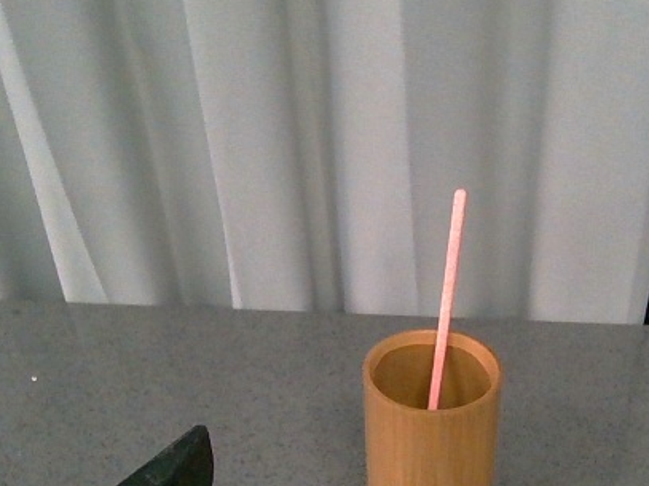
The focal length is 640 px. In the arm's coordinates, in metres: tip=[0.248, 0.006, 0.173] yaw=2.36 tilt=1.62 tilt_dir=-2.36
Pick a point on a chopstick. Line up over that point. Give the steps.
Chopstick: pixel (448, 297)
Spot straight below the gripper: below the image
Gap right in the image ≈ 0.014 m
Gap up in the image ≈ 0.274 m
Image right, in the arm's axes = (cos(yaw), sin(yaw)) = (cos(2.36), sin(2.36)) = (-0.710, 0.704)
Image up, in the arm's axes = (-sin(yaw), cos(yaw)) = (-0.704, -0.710)
Move = gap right × image right + gap up × image up = 0.014 × (-0.710, 0.704) + 0.274 × (-0.704, -0.710) = (-0.203, -0.185) m
Goal = tip + move = (0.248, 0.006) + (-0.203, -0.185) = (0.045, -0.179) m
Distance to move = √((-0.203)² + (-0.185)²) = 0.275 m
Lined up to begin with (within 0.02 m)? 0.275 ≥ 0.02, so no
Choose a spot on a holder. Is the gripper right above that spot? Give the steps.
Holder: pixel (432, 446)
Spot straight below the gripper: below the image
Gap right in the image ≈ 0.001 m
Gap up in the image ≈ 0.194 m
Image right, in the arm's axes = (cos(yaw), sin(yaw)) = (cos(2.36), sin(2.36)) = (-0.710, 0.704)
Image up, in the arm's axes = (-sin(yaw), cos(yaw)) = (-0.704, -0.710)
Move = gap right × image right + gap up × image up = 0.001 × (-0.710, 0.704) + 0.194 × (-0.704, -0.710) = (-0.137, -0.137) m
Goal = tip + move = (0.248, 0.006) + (-0.137, -0.137) = (0.111, -0.131) m
Distance to move = √((-0.137)² + (-0.137)²) = 0.194 m
Lined up (within 0.02 m)? 0.194 ≥ 0.02, so no
